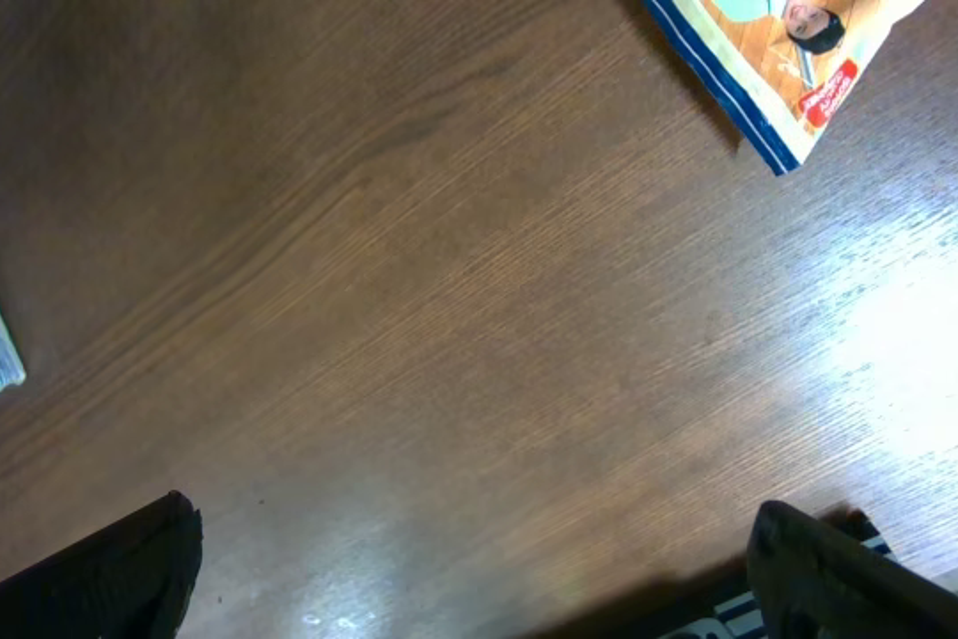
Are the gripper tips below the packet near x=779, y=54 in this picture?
Yes.
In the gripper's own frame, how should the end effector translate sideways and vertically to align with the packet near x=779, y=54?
Aligning the claw with the packet near x=779, y=54 in the gripper's frame takes 0.125 m to the right and 0.072 m up.
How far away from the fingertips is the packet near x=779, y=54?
Measured from the fingertips, the packet near x=779, y=54 is 0.236 m away.
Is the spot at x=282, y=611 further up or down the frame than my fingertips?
In the frame, the spot at x=282, y=611 appears further down.
